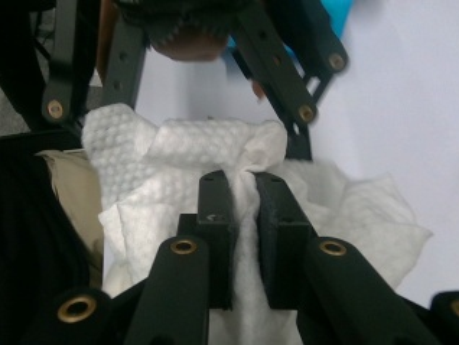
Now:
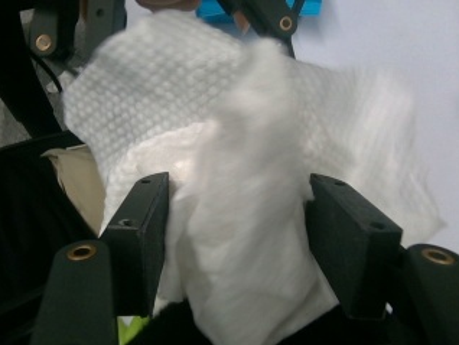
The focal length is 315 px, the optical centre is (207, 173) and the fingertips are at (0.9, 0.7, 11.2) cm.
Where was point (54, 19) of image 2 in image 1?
[69, 87]
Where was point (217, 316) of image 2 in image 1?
out of view
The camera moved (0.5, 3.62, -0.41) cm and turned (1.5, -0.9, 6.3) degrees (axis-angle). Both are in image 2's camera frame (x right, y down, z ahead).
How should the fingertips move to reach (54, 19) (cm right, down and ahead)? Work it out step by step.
Match in image 1: (69, 87)
Lens distortion: small
Corrected for the turn = (69, 87) rotated by (-1.5, 0.9, -6.3) degrees = (68, 111)
Parallax in y = 111 - 19 = 92 px
Pixels from centre = 111 - 173 = -62 px
Depth = (focal length · move down - pixels from centre · move ahead) / parallax = (315 · 3.62 - (-62) · (-0.41)) / 92 = (1140.3 - 25.42) / 92 = 1114.88 / 92 = 12.1 cm
Right of the camera = (x - centre x) · depth / focal length = (54 - 207) · 12.1 / 315 = -5.9 cm
Down from the camera = (y - centre y) · depth / focal length = (19 - 173) · 12.1 / 315 = -5.9 cm
From the fingertips = (right, down, depth) - fingertips = (-5.9, -5.9, 12.1) - (0.9, 0.7, 11.2) = (-6.8, -6.6, 0.9) cm
Would the fingertips close on that exact spot? no
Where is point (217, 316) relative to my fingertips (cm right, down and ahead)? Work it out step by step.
Match in image 1: out of view, so can't triangulate
Estimated depth ≈ 8.6 cm
Right of the camera = (x - centre x) · depth / focal length = (217 - 207) · 8.6 / 315 = 0.3 cm
Down from the camera = (y - centre y) · depth / focal length = (316 - 173) · 8.6 / 315 = 3.9 cm
From the fingertips = (right, down, depth) - fingertips = (0.3, 3.9, 8.6) - (0.9, 0.7, 11.2) = (-0.6, 3.2, -2.6) cm
Would the fingertips close on that exact spot? no
